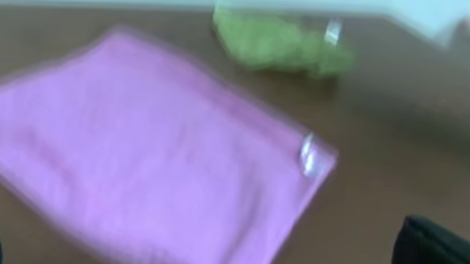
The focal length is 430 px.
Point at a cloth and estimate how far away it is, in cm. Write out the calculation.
Pixel: (173, 175)
Edges: (14, 75), (281, 241)
Size in the image = √((281 − 14)² + (241 − 75)²) = 314 px
Real size ≈ 31.0 cm
Depth = focal length × real size ÷ size in the image = 430 × 31.0 ÷ 314 = 42.5 cm
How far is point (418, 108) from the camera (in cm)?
65.9
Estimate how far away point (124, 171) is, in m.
0.380
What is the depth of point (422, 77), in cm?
77.2
